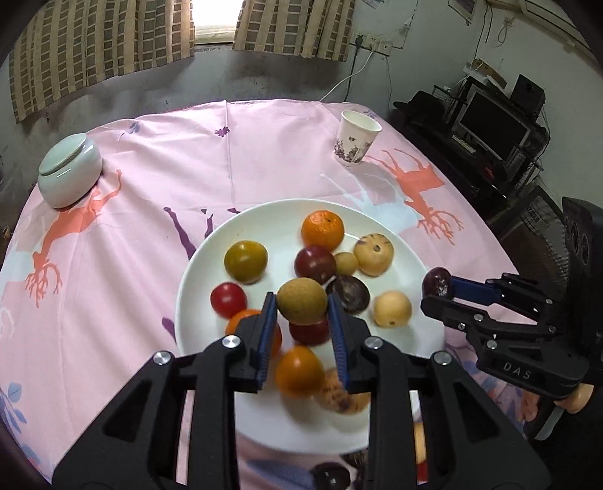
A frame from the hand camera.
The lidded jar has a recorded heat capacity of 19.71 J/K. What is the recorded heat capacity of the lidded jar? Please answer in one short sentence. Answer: The recorded heat capacity of the lidded jar is 19.71 J/K.
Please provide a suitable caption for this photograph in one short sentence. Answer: A black gripper reaches towards a plate of small round items on a pink tablecloth.
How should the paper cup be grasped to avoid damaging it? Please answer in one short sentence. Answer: The paper cup should be held gently by its sides, so that it is not crushed.
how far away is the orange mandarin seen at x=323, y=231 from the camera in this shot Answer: About 9.2 inches.
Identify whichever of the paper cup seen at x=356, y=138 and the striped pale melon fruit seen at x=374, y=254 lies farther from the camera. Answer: The paper cup.
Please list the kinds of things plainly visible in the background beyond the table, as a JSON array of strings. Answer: ["curtains", "window", "wall", "cables", "monitor"]
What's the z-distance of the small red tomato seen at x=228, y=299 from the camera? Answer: About 7.2 inches.
